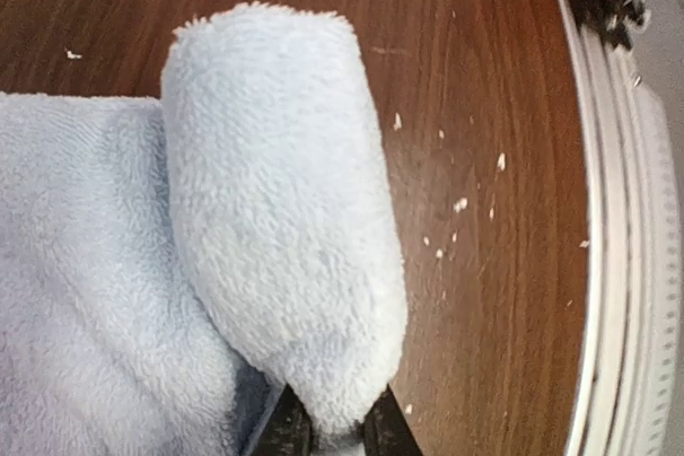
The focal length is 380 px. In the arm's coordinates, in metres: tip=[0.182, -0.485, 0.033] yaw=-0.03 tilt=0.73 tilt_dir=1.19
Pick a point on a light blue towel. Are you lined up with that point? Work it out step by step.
Light blue towel: at (181, 242)
Spot straight below the gripper: (315, 375)
Offset right in the image ~ -0.041 m
Offset up in the image ~ 0.039 m
Image right, in the arm's axes = (cos(yaw), sin(yaw)) = (cos(-0.03), sin(-0.03)) = (1.000, -0.030)
Image up, in the arm's axes = (-sin(yaw), cos(yaw)) = (0.030, 1.000)
Move = offset right * image right + offset up * image up = -0.041 * (1.000, -0.030) + 0.039 * (0.030, 1.000) = (-0.040, 0.040) m
New position = tip + move = (0.182, -0.485) + (-0.040, 0.040) = (0.142, -0.445) m
Length of the move = sqrt((-0.040)**2 + 0.040**2) = 0.057 m
Lined up (within 0.02 m)? 0.057 >= 0.02, so no
